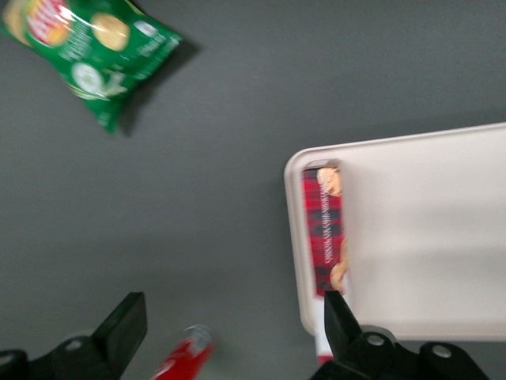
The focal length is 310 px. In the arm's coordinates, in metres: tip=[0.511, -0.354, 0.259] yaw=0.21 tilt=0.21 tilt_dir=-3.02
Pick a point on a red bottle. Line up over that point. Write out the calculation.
Red bottle: at (183, 359)
Going straight down, the gripper lands at: (286, 204)
Offset right in the image: about -0.131 m
Offset up in the image: about -0.208 m
Image right, in the arm's axes = (cos(yaw), sin(yaw)) = (cos(0.21), sin(0.21)) = (0.978, 0.208)
Image up, in the arm's axes = (-sin(yaw), cos(yaw)) = (-0.208, 0.978)
Move = offset right * image right + offset up * image up = -0.131 * (0.978, 0.208) + (-0.208) * (-0.208, 0.978) = (-0.085, -0.231) m
Goal = tip + move = (0.511, -0.354) + (-0.085, -0.231) = (0.426, -0.585) m
Length of the move = sqrt((-0.085)^2 + (-0.231)^2) = 0.246 m
Lined up before moving (within 0.02 m)? 0.246 >= 0.02, so no
